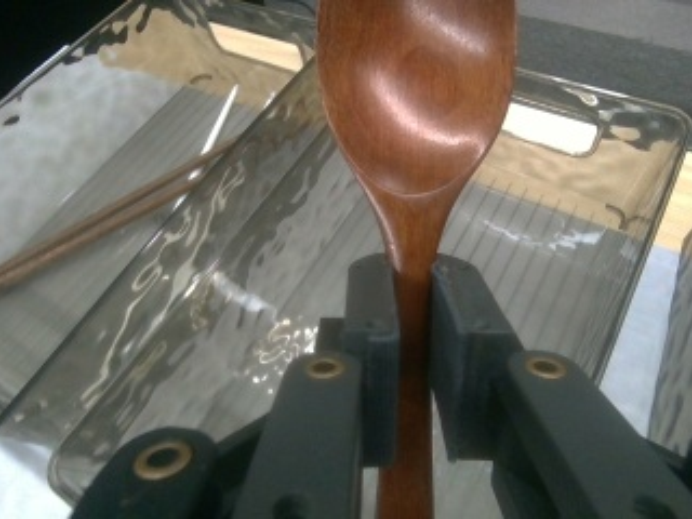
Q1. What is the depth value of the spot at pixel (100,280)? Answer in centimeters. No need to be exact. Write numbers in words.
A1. Twenty-nine centimetres

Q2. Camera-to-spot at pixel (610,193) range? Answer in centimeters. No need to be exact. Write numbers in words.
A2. Twenty-six centimetres

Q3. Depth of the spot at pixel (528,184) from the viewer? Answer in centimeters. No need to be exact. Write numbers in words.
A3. Twenty-eight centimetres

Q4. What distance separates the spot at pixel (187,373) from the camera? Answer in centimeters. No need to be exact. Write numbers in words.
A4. Twenty-four centimetres

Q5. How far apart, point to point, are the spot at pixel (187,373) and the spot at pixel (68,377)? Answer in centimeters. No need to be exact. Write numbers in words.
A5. Six centimetres

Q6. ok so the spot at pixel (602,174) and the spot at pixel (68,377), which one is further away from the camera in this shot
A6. The spot at pixel (602,174)

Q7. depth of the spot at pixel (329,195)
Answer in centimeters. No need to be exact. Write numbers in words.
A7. Twenty-nine centimetres

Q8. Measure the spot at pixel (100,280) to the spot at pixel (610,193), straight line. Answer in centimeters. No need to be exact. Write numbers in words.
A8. Thirty-one centimetres

